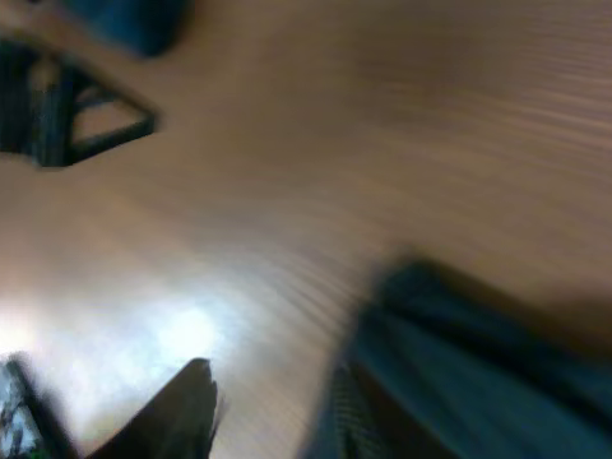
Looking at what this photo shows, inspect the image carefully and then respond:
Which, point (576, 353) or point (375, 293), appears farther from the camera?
point (375, 293)

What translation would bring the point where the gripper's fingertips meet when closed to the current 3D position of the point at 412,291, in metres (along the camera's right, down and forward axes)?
(0.074, 0.004, 0.171)

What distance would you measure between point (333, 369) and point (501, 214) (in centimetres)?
15.0

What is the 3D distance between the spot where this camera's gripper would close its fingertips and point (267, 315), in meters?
0.24

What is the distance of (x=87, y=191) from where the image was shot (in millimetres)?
510

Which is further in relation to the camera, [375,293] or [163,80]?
[163,80]

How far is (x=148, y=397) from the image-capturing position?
0.40 meters

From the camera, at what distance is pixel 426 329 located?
25.6 cm

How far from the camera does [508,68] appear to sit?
0.25 m

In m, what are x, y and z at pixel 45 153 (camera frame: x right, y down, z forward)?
(-0.155, -0.045, 0.232)

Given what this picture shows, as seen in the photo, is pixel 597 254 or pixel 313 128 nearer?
pixel 597 254

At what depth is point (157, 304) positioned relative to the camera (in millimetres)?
409

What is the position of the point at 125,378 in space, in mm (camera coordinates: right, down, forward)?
(-191, 158, 424)

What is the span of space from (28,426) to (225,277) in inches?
14.31

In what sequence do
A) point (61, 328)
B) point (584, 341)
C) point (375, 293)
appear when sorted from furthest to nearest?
1. point (61, 328)
2. point (375, 293)
3. point (584, 341)

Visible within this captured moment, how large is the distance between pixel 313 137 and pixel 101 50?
15.14 inches

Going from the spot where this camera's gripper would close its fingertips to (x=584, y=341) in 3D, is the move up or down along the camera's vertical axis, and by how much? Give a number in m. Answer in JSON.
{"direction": "down", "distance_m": 0.022}

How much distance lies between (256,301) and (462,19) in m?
0.25

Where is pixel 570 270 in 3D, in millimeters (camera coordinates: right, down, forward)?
(138, 22, 226)

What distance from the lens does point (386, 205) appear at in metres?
0.29

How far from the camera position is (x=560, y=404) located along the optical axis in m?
0.22

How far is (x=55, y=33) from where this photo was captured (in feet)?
2.04

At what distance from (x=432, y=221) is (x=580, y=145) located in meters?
0.09

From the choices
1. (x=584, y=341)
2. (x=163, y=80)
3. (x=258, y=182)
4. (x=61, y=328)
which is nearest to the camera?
(x=584, y=341)

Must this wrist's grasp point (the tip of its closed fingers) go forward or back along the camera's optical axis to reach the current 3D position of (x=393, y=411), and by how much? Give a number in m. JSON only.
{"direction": "back", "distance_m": 0.026}

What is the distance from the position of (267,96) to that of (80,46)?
15.19 inches

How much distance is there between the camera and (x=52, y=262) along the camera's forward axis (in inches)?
21.42
